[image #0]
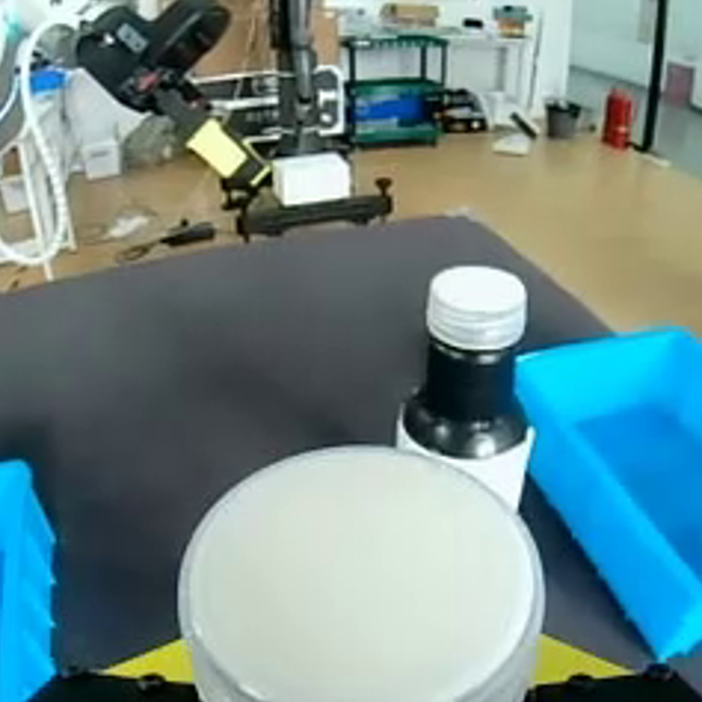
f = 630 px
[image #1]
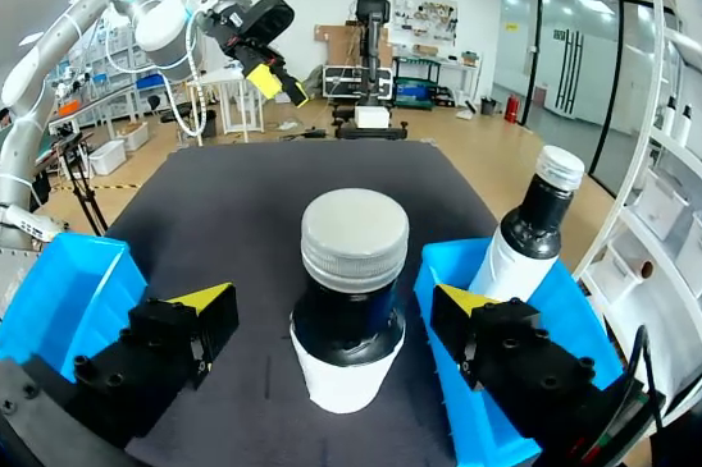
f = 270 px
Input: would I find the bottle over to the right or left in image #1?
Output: right
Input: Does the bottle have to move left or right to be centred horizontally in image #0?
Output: left
